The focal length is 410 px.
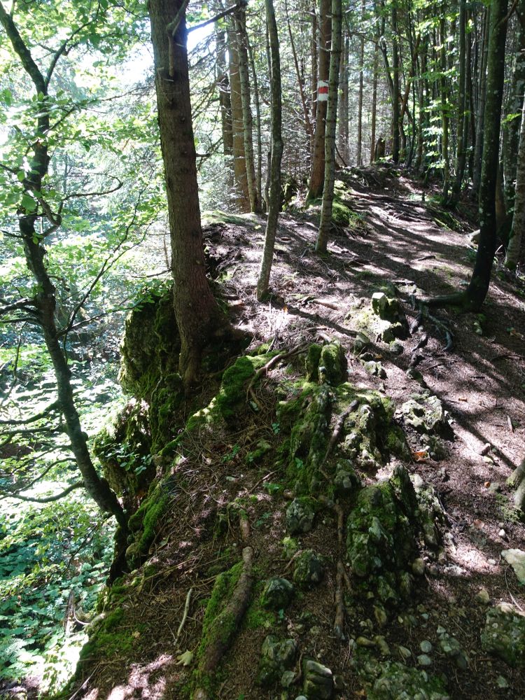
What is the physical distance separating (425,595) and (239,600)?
1283 millimetres

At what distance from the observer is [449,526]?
3.33 metres

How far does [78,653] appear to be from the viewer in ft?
13.1

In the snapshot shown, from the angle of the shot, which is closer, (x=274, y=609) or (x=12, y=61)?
(x=274, y=609)

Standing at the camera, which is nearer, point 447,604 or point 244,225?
point 447,604

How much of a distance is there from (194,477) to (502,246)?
313 inches

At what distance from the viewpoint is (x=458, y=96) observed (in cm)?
1208

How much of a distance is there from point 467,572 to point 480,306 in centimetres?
406

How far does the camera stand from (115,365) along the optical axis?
43.1ft

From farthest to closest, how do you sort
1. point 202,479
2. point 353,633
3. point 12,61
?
1. point 12,61
2. point 202,479
3. point 353,633

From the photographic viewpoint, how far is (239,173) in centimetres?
1368

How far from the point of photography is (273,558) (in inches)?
122

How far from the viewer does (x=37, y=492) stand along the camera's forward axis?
797 centimetres

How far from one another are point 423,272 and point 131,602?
256 inches

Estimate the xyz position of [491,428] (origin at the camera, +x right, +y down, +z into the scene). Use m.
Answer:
(2.34, 0.81, 4.22)

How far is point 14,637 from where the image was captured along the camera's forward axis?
7.36m

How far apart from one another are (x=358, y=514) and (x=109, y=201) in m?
12.3

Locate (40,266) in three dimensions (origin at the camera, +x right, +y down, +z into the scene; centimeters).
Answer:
(-271, -102, 505)

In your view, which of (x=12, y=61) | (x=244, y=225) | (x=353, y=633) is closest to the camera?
(x=353, y=633)

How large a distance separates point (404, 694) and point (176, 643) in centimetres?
148

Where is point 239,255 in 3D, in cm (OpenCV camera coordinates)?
(-42, -175, 760)

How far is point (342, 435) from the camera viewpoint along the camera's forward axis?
3.74 metres
